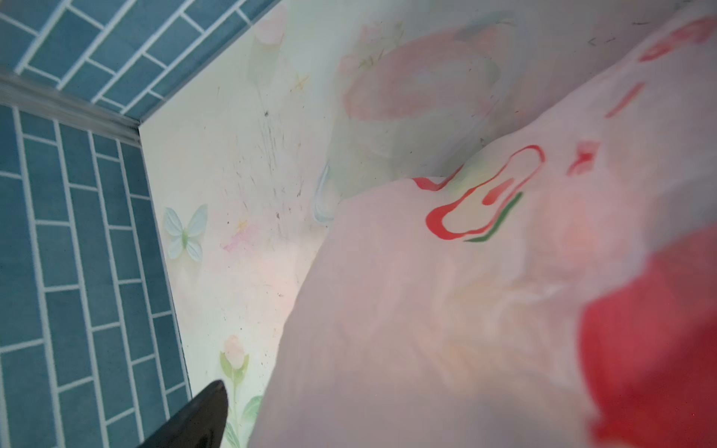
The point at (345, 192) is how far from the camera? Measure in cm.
~30.4 cm
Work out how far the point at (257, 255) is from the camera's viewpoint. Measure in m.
~0.353 m
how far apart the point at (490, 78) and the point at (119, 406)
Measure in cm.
~64.8 cm
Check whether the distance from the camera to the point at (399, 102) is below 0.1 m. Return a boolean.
false
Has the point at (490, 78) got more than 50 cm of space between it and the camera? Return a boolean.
false
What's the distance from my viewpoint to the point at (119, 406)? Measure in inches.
~15.4 in
